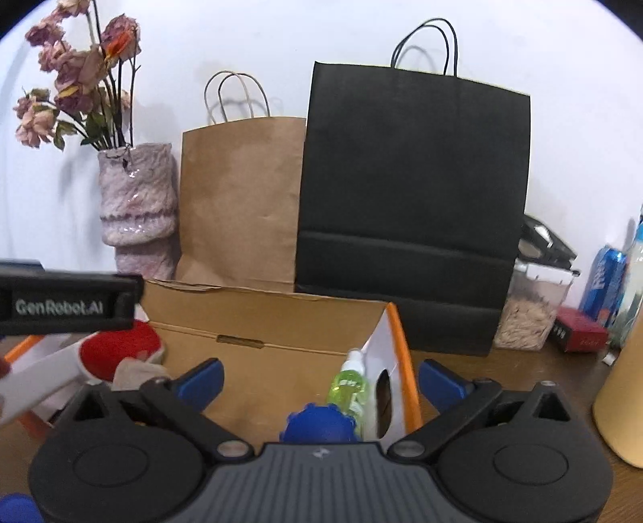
**Now determine: the surface at column 243, row 135 or the dark brown wooden worktop located at column 502, row 373, which is farther from the camera?**
surface at column 243, row 135

**Given 49 cm, is the surface at column 536, row 223 nearer the camera than that? Answer yes or no.**
yes

**Need to know the nearer one: the surface at column 503, row 305 or the surface at column 199, row 175.**
surface at column 503, row 305

**Depth estimate for the surface at column 234, row 136, please. I need it in centimeters. Digits only.**
35.8

**So how far is the dark brown wooden worktop located at column 502, row 373 from the surface at column 503, row 305 in centimeters? Digits only.**
8.4

**What is the distance between the surface at column 243, row 135 and the surface at column 199, row 175, measured point to point in centimeters? Digits only.**
9.3

